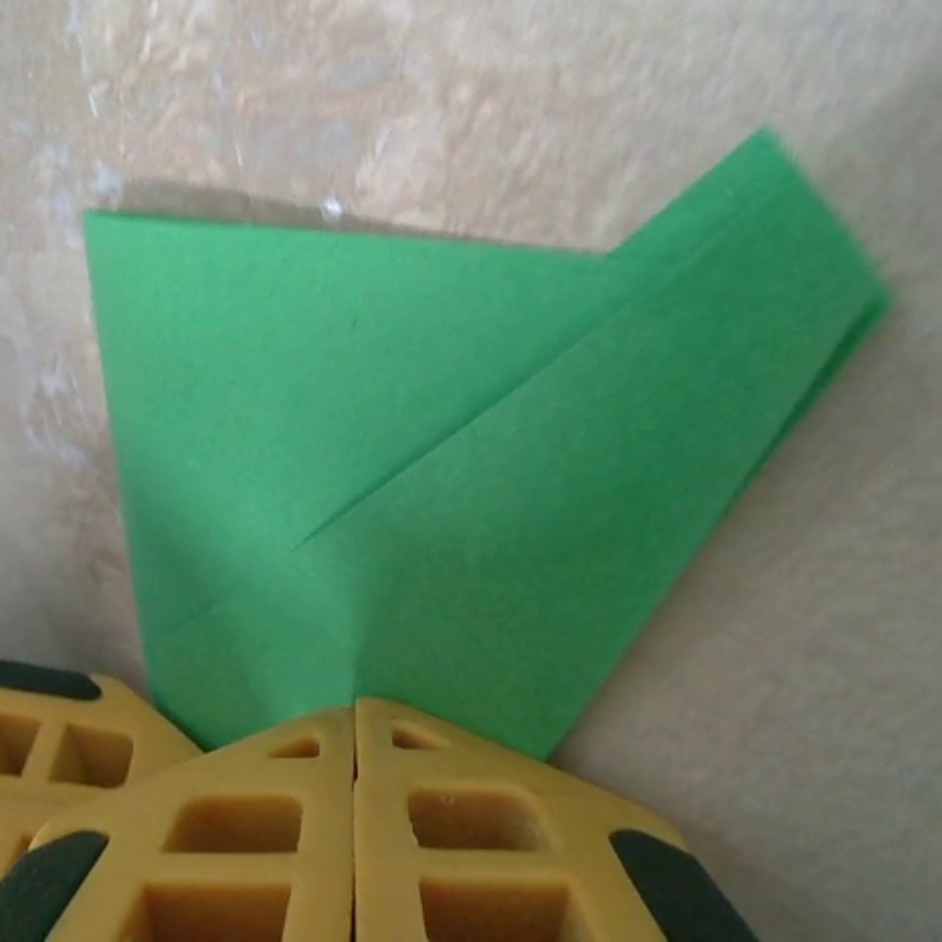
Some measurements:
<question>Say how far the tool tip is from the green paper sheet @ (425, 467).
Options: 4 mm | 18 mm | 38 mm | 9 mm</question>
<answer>38 mm</answer>
